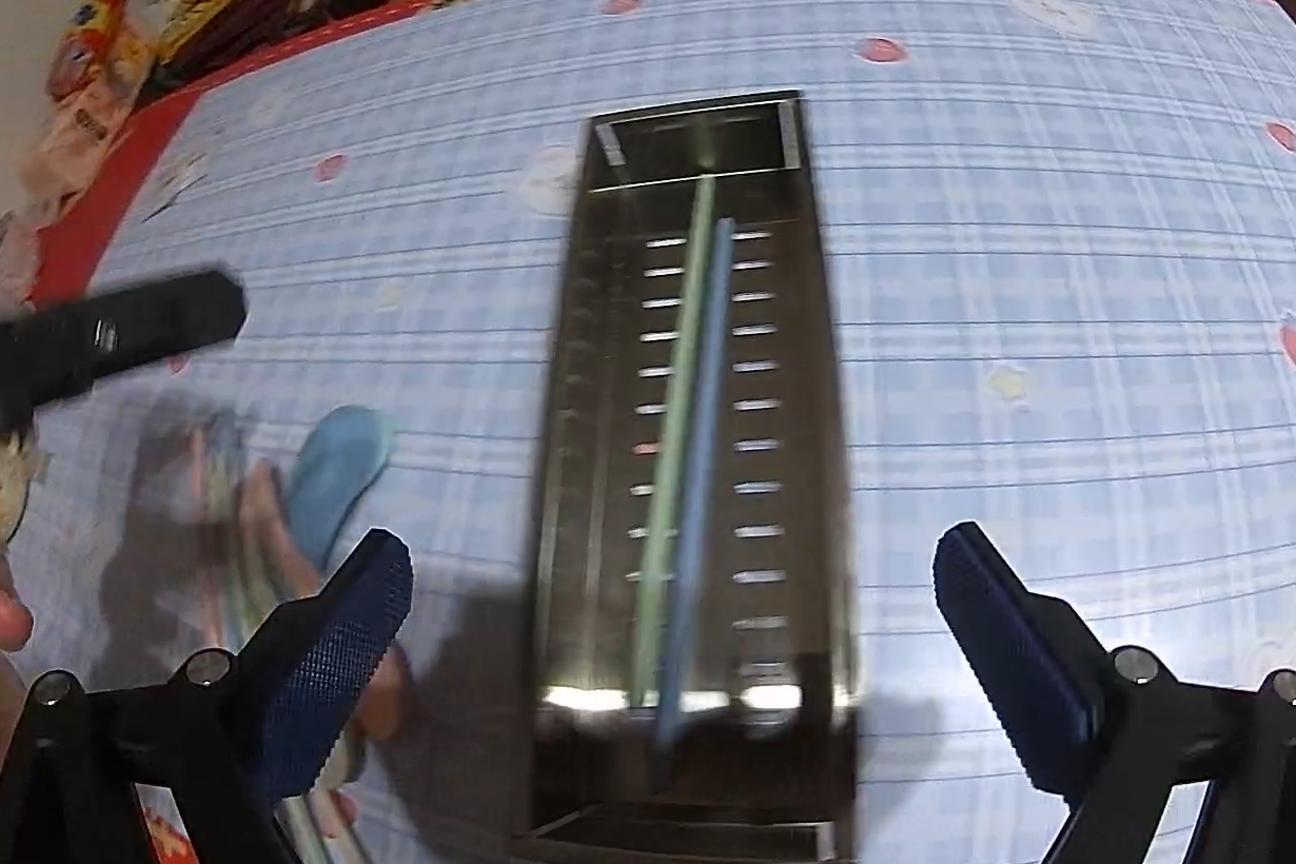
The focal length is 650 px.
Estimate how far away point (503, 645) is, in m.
0.211
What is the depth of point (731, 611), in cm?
20.1
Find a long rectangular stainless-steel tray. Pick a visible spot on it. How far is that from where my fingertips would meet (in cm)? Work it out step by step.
Where the fingertips would meet: pixel (673, 524), depth: about 12.9 cm
Long rectangular stainless-steel tray: pixel (751, 797), depth: about 16.8 cm
Ahead = object depth - fingertip depth = 16.8 - 12.9 = 3.9 cm
Right of the fingertips: about 2.6 cm
Down from the fingertips: about 10.7 cm
Total distance = sqrt(ahead^2 + right^2 + down^2) = sqrt(3.9^2 + 2.6^2 + 10.7^2) = 11.7 cm
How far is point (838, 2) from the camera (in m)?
0.358
